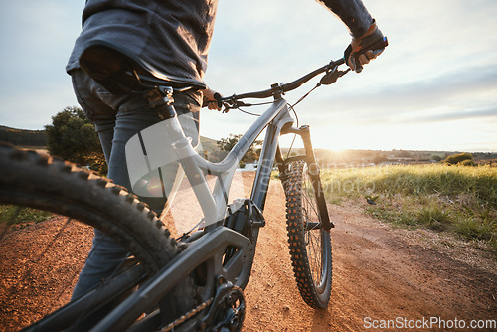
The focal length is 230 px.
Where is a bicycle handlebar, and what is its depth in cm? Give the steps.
Position in the image: (287, 85)
Opposite edges: (218, 100), (344, 63)
Span in pixels = sqrt((344 - 218)^2 + (100 - 63)^2) = 131 px
Actual span: about 61.1 cm
Distance = focal length * actual span / span in pixels = 230 * 61.1 / 131 = 107.3 cm
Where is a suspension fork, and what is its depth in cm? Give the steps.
Position in the image: (311, 170)
Opposite edges: (290, 127), (331, 228)
Span in pixels = sqrt((331 - 290)^2 + (228 - 127)^2) = 109 px
Actual span: about 56.7 cm
Distance = focal length * actual span / span in pixels = 230 * 56.7 / 109 = 119.6 cm
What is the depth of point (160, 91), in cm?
59.3
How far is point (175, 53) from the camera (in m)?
0.621
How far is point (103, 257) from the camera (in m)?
0.613
